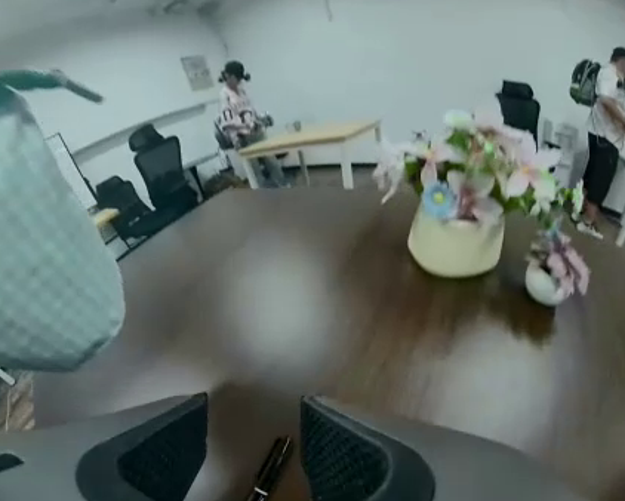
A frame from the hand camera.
**Question:** Find a vase. Give the pixel, then the depth in cm. If something is missing from the image, reply "none".
**Answer:** [459, 227], 25.0 centimeters

**Question:** How far back from the lens is the spot at [293, 384]? Tell me briefly.
**Answer:** 19.2 centimeters.

